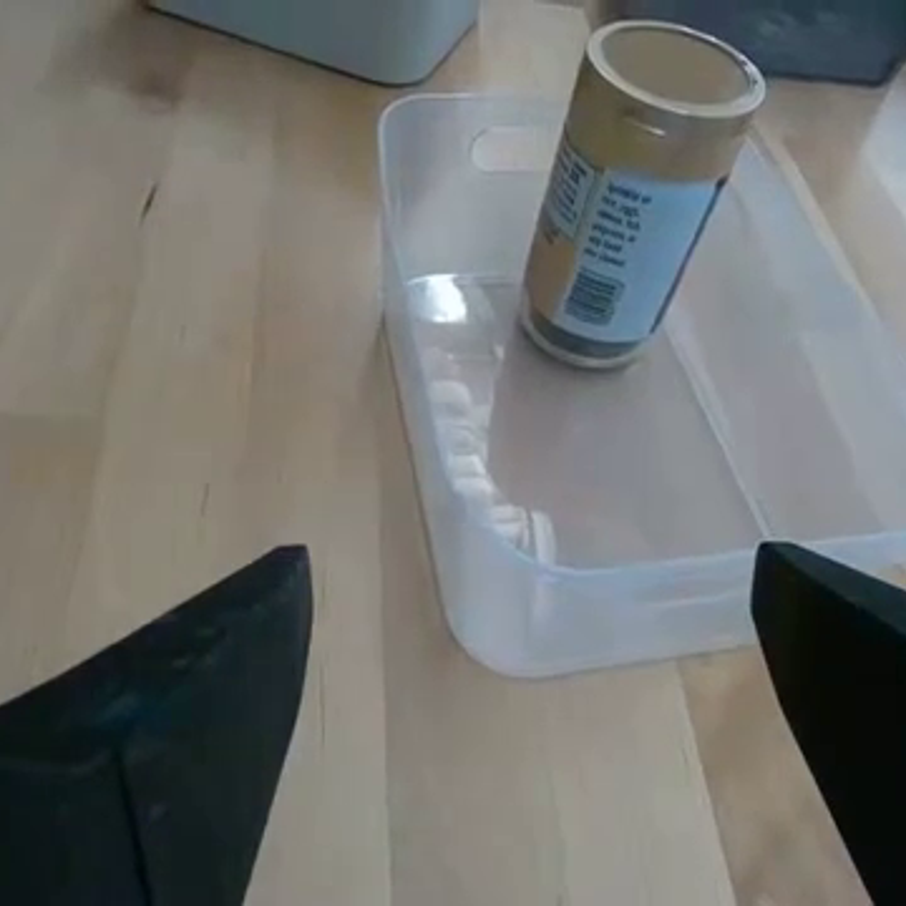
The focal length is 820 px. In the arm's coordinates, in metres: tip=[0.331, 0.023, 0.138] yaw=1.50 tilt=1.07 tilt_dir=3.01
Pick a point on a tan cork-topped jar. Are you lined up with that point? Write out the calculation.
Tan cork-topped jar: at (637, 187)
Going straight down, the gripper lands at: (432, 863)
Error right in the picture ≈ 0.052 m
Error up in the picture ≈ 0.175 m
Picture right, in the arm's axes = (cos(yaw), sin(yaw)) = (cos(1.50), sin(1.50)) = (0.071, 0.997)
Picture up, in the arm's axes = (-sin(yaw), cos(yaw)) = (-0.997, 0.071)
Move = error right × picture right + error up × picture up = 0.052 × (0.071, 0.997) + 0.175 × (-0.997, 0.071) = (-0.171, 0.064) m
Goal = tip + move = (0.331, 0.023) + (-0.171, 0.064) = (0.160, 0.087) m
Length of the move = √((-0.171)² + 0.064²) = 0.183 m
Lined up (within 0.02 m)? 0.183 ≥ 0.02, so no
